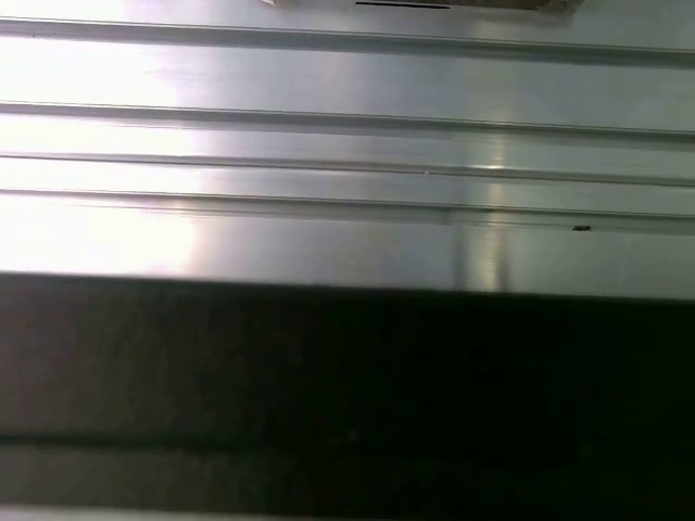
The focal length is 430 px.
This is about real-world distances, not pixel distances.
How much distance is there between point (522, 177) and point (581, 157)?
3.0 cm

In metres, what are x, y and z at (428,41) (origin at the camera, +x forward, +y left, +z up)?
(0.202, -0.039, 0.106)

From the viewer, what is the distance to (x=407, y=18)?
0.662 ft

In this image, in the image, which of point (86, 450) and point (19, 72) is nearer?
point (86, 450)

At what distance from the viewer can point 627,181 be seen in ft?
0.677

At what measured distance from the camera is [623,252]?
0.674ft

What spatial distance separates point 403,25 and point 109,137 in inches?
5.83

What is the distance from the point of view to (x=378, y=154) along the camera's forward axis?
0.204m

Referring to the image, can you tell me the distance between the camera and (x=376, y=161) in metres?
0.204

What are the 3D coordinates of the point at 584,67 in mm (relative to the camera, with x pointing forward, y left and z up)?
(205, -115, 95)

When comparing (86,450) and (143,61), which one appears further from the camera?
(143,61)

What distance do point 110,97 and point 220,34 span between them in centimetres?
6.0

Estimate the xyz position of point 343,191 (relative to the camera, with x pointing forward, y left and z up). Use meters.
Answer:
(0.204, 0.001, 0.035)

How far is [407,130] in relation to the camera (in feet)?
0.668

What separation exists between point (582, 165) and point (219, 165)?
0.568 ft

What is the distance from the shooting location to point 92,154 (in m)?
0.200

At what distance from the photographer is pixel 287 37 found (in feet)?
0.661

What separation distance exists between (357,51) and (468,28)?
2.11 inches

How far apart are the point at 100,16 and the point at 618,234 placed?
267 millimetres

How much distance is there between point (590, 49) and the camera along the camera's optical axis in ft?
0.672

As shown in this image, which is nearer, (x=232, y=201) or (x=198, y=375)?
(x=198, y=375)
